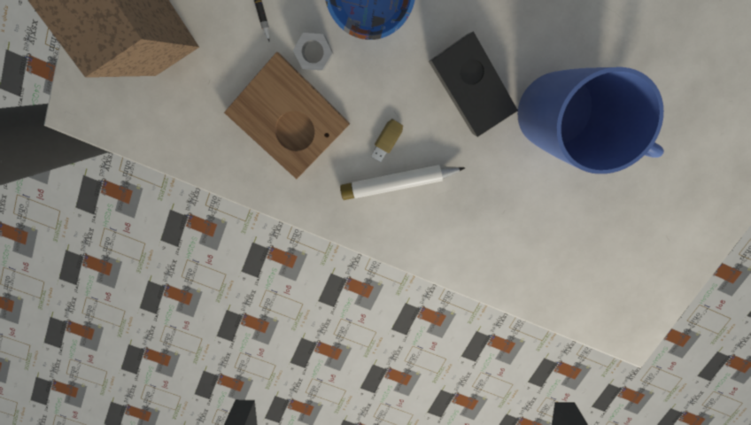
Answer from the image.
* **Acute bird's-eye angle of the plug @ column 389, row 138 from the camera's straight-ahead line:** 30°
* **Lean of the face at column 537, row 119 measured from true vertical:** 1°
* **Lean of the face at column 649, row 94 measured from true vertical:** 0°
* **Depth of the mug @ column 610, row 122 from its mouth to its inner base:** 103 mm
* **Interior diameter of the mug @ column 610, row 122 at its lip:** 75 mm
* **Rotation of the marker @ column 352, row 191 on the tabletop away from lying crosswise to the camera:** 12°
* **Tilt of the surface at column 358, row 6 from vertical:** 90°
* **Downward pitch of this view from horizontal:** 72°
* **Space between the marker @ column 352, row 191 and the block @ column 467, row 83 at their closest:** 34 mm
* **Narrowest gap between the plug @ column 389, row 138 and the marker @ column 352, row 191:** 15 mm
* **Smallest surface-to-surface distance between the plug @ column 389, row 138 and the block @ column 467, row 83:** 54 mm
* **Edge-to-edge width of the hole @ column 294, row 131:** 40 mm
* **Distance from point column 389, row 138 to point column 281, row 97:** 114 mm
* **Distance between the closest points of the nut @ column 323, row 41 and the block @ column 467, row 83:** 92 mm
